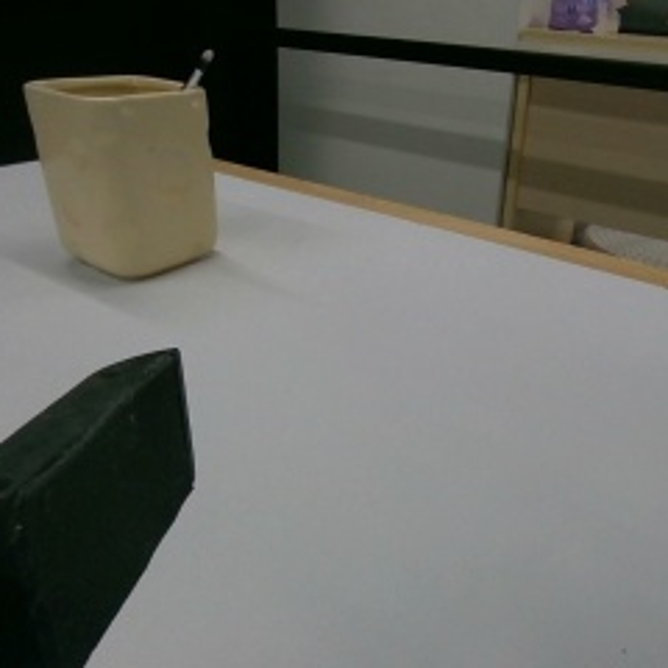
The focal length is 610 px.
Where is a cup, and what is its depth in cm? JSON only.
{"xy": [121, 126], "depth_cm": 33.1}
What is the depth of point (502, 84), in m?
1.454
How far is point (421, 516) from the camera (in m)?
0.218
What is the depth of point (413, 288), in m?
0.393
